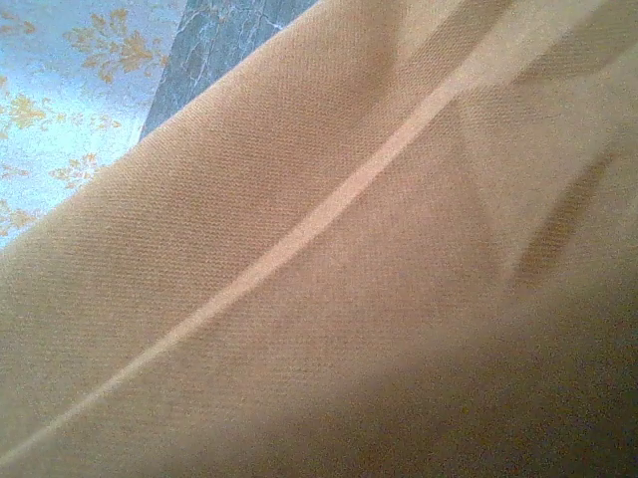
For this image, determine the depth of the spot at 387,119. (in cm) Just the number.
Answer:
9
Range to the spot at 53,81? (in cm) Just the number.
Answer:
27
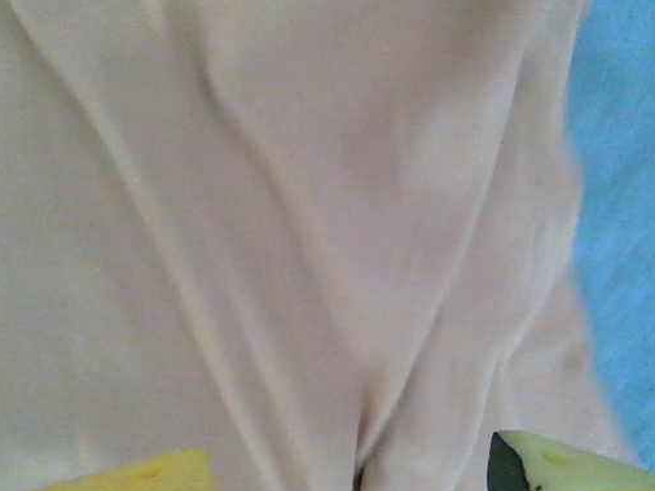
For this image, determine the depth of the spot at 278,248. (in cm) Just the number.
Answer:
17
Range to the spot at 196,73? (in cm) Just the number.
Answer:
16
